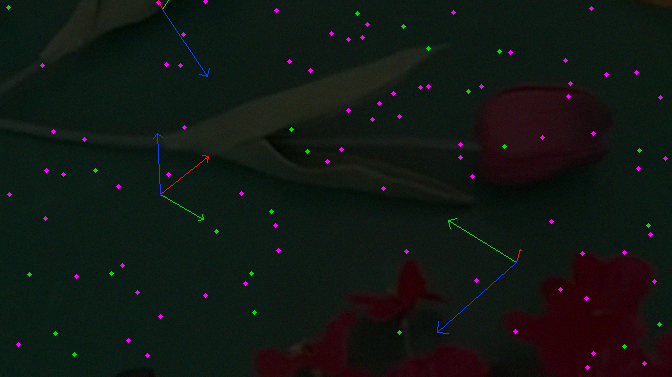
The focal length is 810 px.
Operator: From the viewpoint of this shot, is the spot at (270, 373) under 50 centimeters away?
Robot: yes
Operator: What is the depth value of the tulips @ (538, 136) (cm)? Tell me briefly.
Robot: About 28.4 centimeters from the camera.
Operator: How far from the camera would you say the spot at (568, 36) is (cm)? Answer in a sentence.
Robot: The spot at (568, 36) sits about 34.2 centimeters away.
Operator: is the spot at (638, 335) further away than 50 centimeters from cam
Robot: no
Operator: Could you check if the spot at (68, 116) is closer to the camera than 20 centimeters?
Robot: no
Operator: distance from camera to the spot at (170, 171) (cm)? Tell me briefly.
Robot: About 31.9 centimeters.
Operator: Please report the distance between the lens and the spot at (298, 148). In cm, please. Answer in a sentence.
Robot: Its depth is about 30.9 centimeters.
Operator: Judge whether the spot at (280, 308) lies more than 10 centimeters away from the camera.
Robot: yes
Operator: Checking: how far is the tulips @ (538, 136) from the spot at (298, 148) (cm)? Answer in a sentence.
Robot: I'd say 8.5 centimeters.
